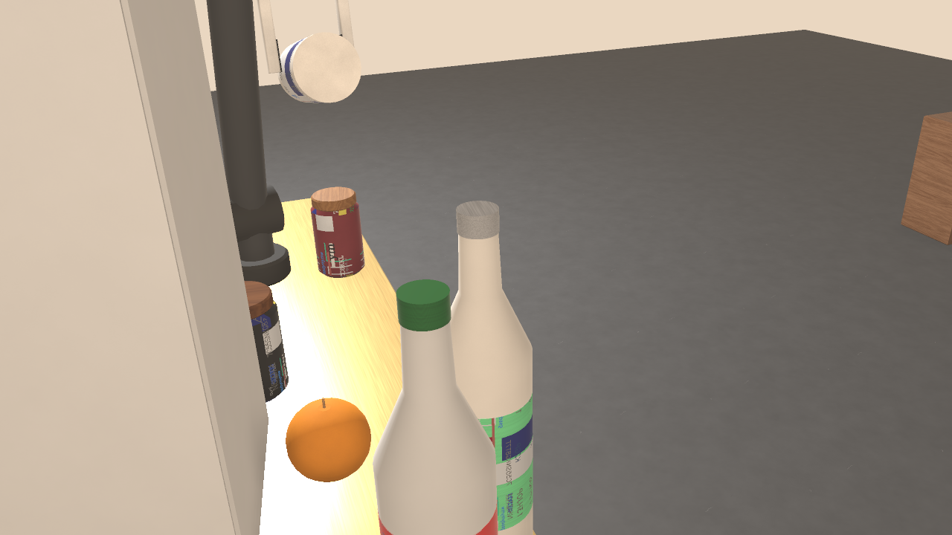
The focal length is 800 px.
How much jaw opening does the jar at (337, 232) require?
The width of the jar at (337, 232) is 0.065m.

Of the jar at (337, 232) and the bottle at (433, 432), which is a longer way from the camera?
Depth comparison of the jar at (337, 232) and the bottle at (433, 432): the farther is the jar.

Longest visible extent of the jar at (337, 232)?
At full length, the jar at (337, 232) measures close to 0.129m.

